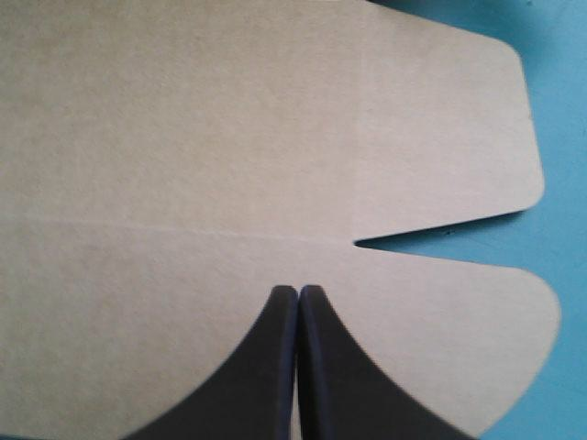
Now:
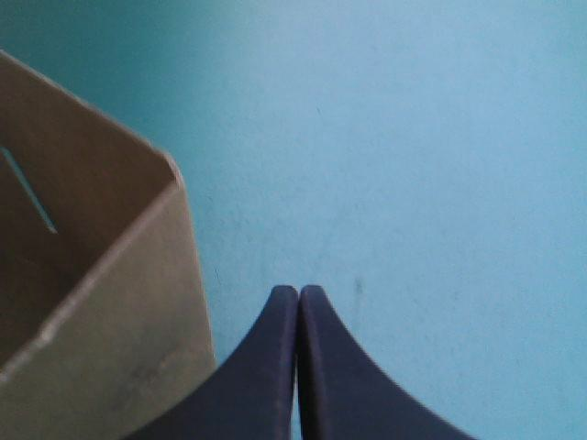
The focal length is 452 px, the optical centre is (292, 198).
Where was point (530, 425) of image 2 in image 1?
out of view
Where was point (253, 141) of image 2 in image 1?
out of view
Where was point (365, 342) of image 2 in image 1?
[569, 29]
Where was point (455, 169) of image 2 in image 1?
out of view
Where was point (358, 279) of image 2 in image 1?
out of view
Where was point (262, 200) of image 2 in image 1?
out of view
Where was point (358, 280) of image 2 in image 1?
out of view
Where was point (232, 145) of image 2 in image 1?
out of view
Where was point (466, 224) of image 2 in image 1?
out of view
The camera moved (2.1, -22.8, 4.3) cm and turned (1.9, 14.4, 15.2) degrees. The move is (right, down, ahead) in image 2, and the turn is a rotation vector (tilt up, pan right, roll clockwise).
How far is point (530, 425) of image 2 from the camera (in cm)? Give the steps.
Match in image 1: out of view, so can't triangulate
Estimated depth ≈ 28.0 cm
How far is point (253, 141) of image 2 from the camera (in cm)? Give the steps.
Match in image 1: out of view, so can't triangulate
Estimated depth ≈ 35.6 cm
